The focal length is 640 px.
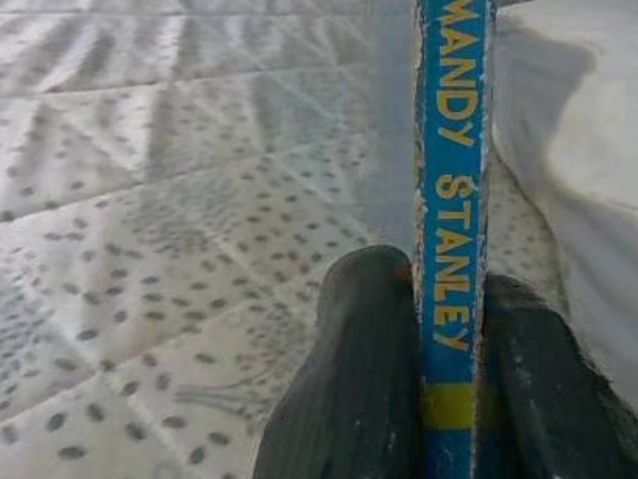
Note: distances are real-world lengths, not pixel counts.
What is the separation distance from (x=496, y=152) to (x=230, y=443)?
0.416m

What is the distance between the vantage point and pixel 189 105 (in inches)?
18.70

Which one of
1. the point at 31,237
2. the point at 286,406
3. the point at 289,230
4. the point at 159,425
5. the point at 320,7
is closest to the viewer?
the point at 286,406

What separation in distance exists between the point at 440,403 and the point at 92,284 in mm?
270

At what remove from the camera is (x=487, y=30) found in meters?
0.065

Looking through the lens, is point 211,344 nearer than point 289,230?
Yes

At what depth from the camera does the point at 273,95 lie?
534 mm

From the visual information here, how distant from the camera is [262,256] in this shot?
367mm

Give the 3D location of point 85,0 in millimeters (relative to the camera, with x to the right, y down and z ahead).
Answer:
(-192, -198, 552)

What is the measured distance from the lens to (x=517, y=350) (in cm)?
6.7

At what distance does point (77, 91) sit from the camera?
441mm

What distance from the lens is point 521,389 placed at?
0.206ft

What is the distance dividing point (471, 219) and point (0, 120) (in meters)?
0.384

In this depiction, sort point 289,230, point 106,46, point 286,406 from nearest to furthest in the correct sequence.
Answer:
point 286,406
point 289,230
point 106,46

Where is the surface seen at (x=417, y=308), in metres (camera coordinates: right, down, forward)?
(0.011, 0.008, 0.072)

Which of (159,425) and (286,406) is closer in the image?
(286,406)

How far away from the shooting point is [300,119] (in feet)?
1.699

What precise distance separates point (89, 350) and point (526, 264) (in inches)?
12.51

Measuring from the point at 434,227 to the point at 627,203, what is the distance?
37.5cm

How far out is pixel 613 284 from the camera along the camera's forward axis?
0.379 metres

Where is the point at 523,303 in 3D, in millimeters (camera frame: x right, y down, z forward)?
(25, 8, 74)

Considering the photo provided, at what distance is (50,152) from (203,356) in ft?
0.547

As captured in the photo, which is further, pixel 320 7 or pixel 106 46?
pixel 320 7
